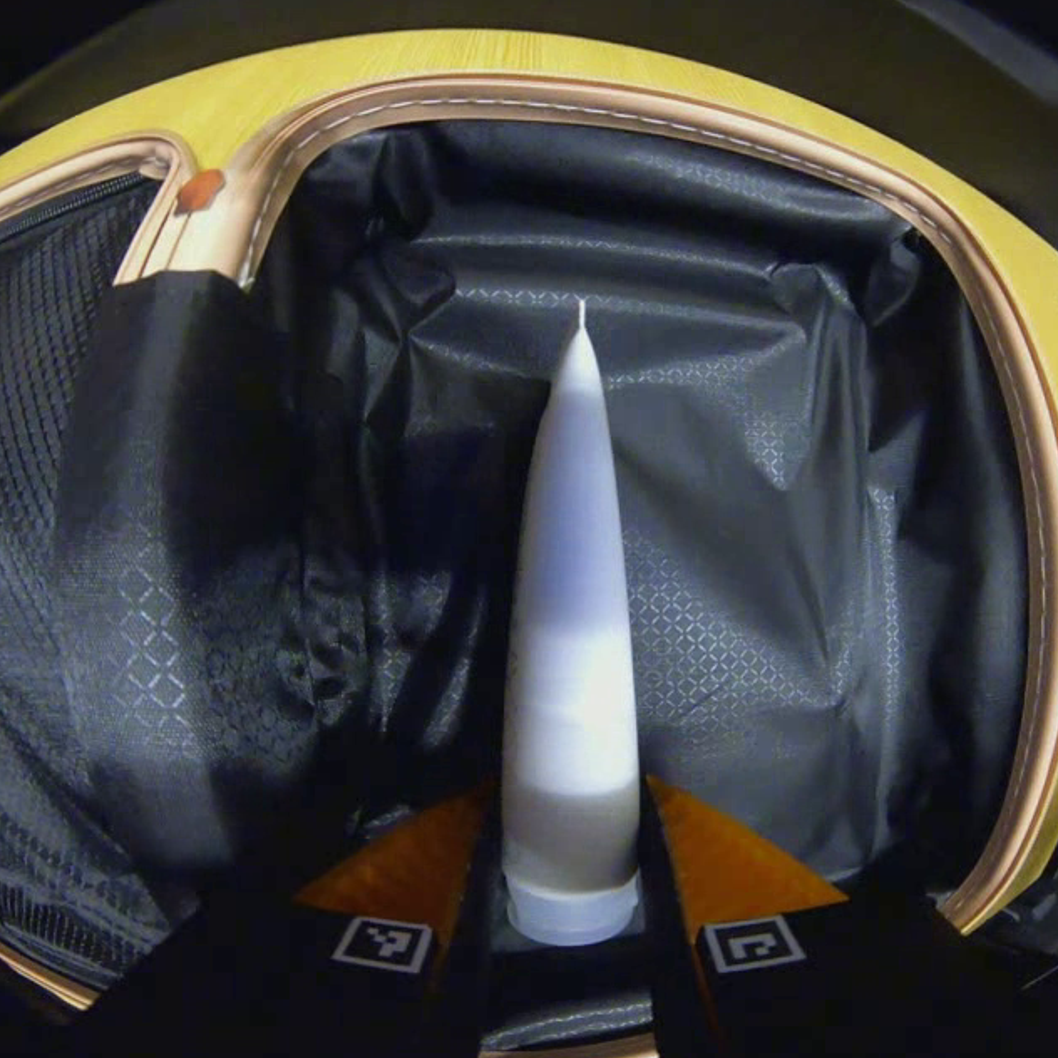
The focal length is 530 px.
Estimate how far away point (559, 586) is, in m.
0.12
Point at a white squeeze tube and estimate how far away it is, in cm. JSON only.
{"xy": [571, 625], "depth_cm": 11.5}
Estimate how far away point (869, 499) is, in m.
0.18
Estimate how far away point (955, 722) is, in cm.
16.5
